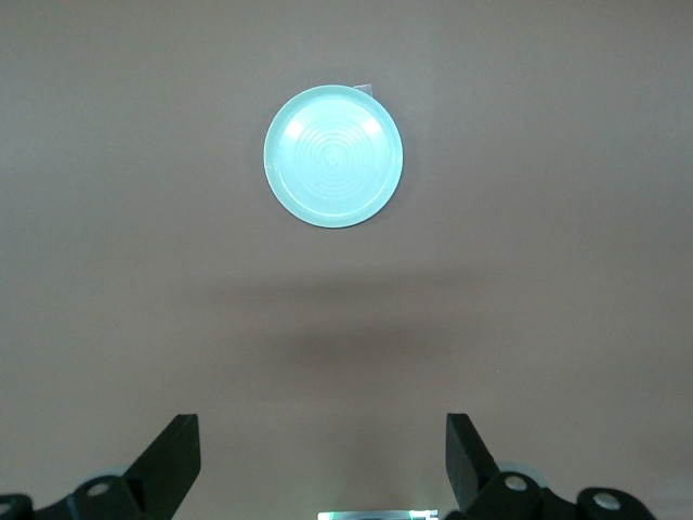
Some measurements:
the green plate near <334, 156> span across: 18.6 centimetres
